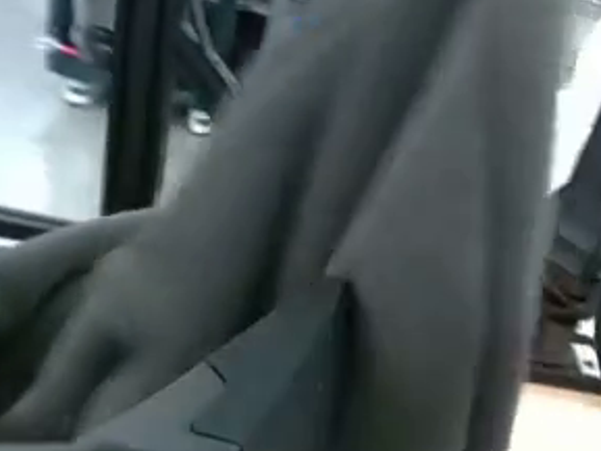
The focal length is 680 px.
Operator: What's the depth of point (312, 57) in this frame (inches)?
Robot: 4.3 in.
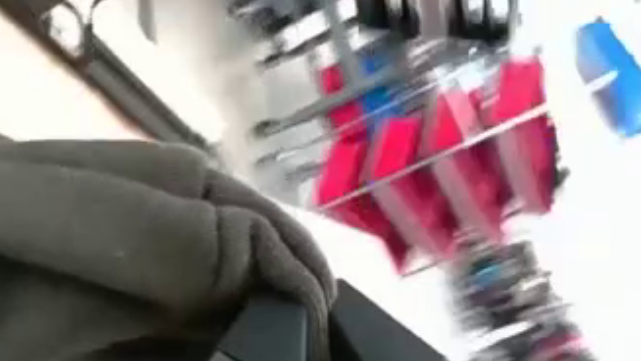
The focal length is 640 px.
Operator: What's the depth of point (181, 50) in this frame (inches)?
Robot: 124.8 in.
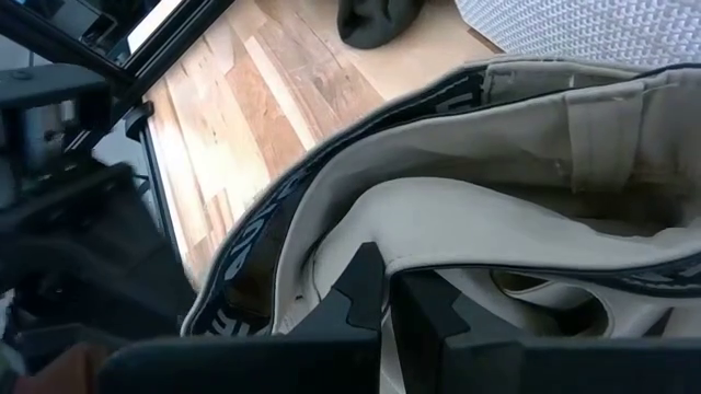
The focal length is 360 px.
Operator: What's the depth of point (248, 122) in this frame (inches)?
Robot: 15.9 in.
